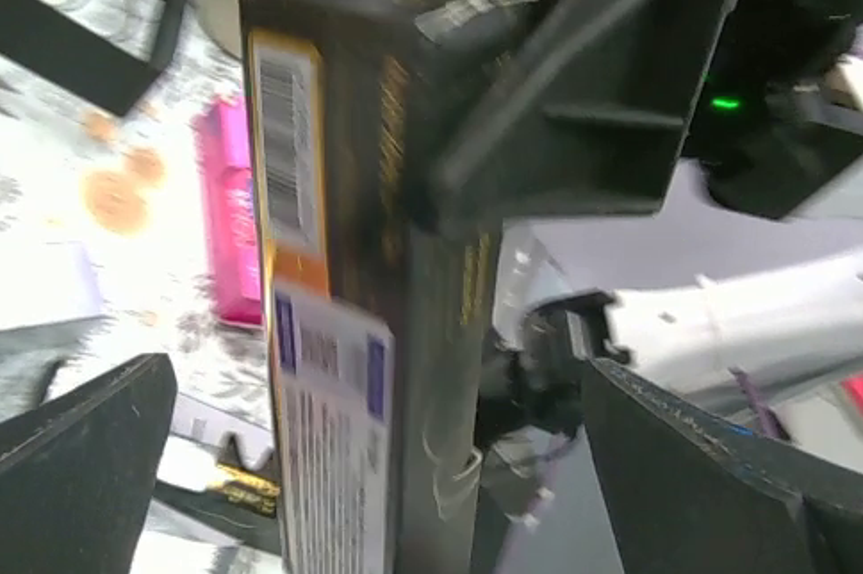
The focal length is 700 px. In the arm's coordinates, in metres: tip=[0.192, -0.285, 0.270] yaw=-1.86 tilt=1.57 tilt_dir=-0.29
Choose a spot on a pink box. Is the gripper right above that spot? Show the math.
Pink box: pixel (223, 134)
Going straight down, the gripper lands at: (375, 372)
Gap right in the image ≈ 0.044 m (measured parallel to the ground, though from here the point appears left of the landing spot)
Gap up in the image ≈ 0.302 m
Image right, in the arm's axes = (cos(yaw), sin(yaw)) = (cos(-1.86), sin(-1.86)) = (-0.285, -0.958)
Image up, in the arm's axes = (-sin(yaw), cos(yaw)) = (0.958, -0.285)
Move = gap right × image right + gap up × image up = 0.044 × (-0.285, -0.958) + 0.302 × (0.958, -0.285) = (0.277, -0.128) m
Target = tip + move = (0.192, -0.285) + (0.277, -0.128) = (0.469, -0.413) m
Distance to move = √(0.277² + (-0.128)²) = 0.305 m
Lined up (within 0.02 m)? 0.305 ≥ 0.02, so no
